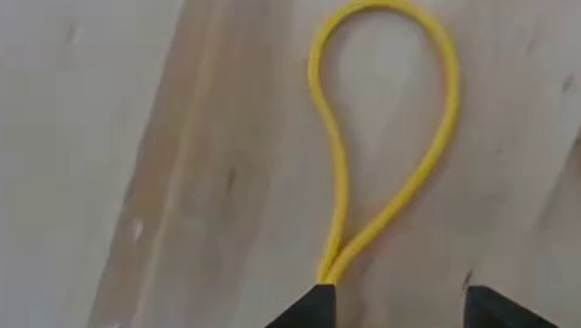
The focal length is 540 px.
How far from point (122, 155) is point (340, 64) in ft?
0.155

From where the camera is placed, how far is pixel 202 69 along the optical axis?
110mm

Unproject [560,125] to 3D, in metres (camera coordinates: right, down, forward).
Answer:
(0.061, -0.009, 0.117)

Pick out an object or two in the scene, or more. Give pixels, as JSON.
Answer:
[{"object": "thin yellow rubber band", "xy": [383, 160]}]

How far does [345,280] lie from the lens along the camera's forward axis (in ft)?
0.394

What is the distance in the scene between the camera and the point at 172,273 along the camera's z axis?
117mm

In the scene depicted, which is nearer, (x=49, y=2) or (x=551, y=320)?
(x=49, y=2)

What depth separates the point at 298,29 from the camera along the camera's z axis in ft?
0.360

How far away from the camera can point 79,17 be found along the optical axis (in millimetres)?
107

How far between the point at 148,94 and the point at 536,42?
8.1cm

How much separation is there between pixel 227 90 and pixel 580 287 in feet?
0.319

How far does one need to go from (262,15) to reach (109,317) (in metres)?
0.070

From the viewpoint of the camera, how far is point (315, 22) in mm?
110

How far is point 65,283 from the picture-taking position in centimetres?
11.5

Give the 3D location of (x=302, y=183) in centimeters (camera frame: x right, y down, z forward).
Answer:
(0.3, 0.4, 11.6)

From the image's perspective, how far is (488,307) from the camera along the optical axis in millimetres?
88
